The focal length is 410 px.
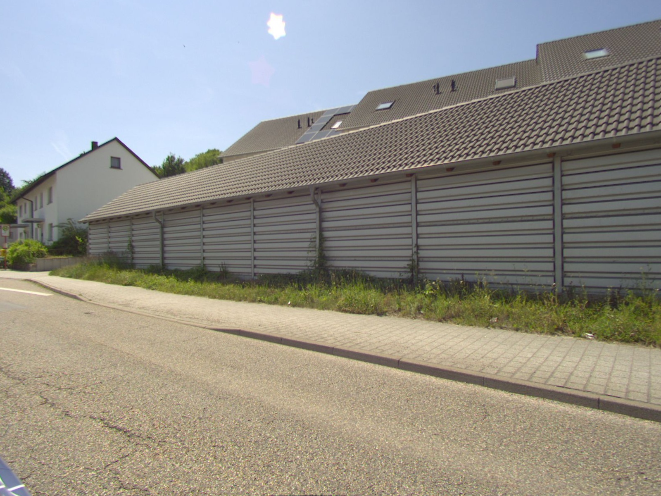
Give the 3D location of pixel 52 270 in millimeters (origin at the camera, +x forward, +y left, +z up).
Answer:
(21737, 15173, -1216)

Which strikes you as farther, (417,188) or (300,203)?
(300,203)

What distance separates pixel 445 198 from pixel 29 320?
9.33 m

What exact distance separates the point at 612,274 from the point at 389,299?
12.3 ft

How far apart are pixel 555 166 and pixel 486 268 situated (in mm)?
2163

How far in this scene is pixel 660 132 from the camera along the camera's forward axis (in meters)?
6.26

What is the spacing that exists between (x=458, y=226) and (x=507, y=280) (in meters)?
1.38

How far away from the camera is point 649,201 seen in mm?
6685

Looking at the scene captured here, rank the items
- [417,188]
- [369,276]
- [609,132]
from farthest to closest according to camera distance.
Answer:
[369,276] > [417,188] > [609,132]

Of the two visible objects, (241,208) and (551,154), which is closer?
(551,154)

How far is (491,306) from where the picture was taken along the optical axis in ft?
23.0

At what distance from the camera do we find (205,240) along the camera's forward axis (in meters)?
14.3

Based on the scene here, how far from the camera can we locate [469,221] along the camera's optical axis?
8489 mm

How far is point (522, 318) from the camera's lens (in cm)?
677

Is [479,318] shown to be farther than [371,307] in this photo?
No

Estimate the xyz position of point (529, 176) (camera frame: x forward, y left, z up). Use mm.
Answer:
(7844, -3673, 1292)

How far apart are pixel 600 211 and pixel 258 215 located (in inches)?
338

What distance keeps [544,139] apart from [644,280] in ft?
9.08

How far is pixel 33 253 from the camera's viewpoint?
24997 mm

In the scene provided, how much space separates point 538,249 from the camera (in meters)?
7.67

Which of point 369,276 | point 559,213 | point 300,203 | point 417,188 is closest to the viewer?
point 559,213

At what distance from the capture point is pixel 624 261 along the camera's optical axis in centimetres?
696

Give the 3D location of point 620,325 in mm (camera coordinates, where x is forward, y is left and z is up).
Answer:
(5950, -4014, -1041)
